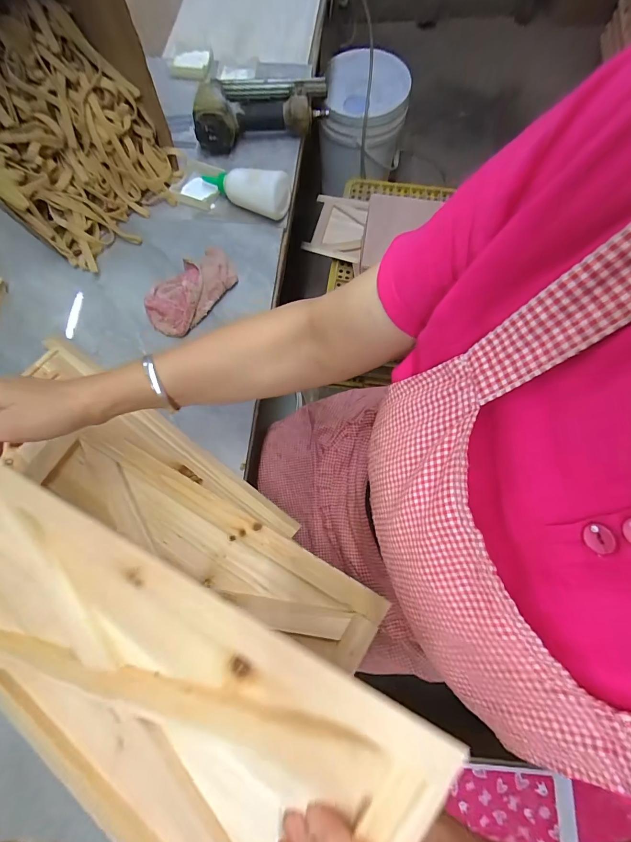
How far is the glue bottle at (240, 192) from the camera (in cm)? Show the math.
Endpoints: (202, 179), (290, 185)
True size ≈ 14.3 cm
Apparent size = √((290 − 202)² + (185 − 179)²) = 88 px
Focal length ≈ 360 px
Depth = focal length × true size / apparent size = 360 × 14.3 / 88 = 58.5 cm
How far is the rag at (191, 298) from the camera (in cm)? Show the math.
Endpoints: (153, 327), (227, 258)
True size ≈ 15.1 cm
Apparent size = √((227 − 153)² + (327 − 258)²) = 101 px
Depth = focal length × true size / apparent size = 360 × 15.1 / 101 = 53.8 cm
